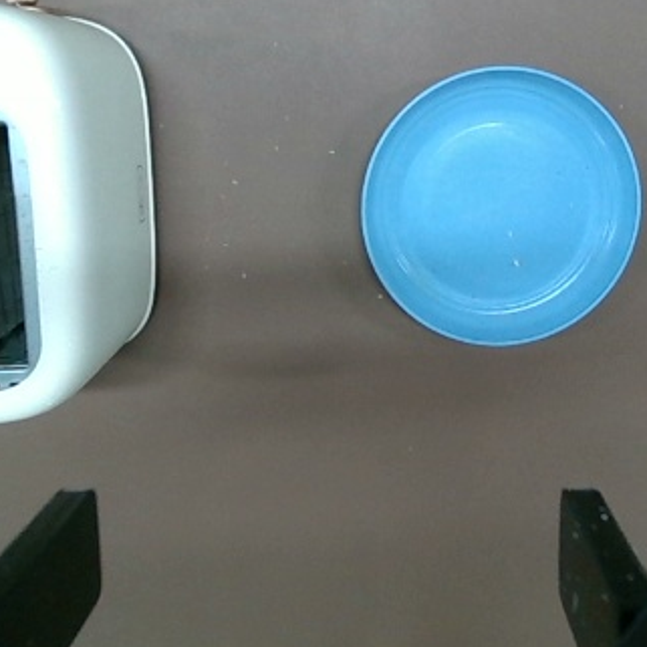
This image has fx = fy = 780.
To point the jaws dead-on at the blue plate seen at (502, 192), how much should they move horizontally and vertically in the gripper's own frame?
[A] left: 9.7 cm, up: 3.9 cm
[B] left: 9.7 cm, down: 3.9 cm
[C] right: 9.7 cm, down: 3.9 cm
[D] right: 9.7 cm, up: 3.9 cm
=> D
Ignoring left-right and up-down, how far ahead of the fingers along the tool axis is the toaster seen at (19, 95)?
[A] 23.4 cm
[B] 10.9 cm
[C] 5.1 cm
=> A
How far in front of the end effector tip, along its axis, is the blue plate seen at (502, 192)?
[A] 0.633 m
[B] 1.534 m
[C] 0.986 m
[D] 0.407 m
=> D
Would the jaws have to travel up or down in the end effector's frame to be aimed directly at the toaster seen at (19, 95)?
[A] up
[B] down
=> A
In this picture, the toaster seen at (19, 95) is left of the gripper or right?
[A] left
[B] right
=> A
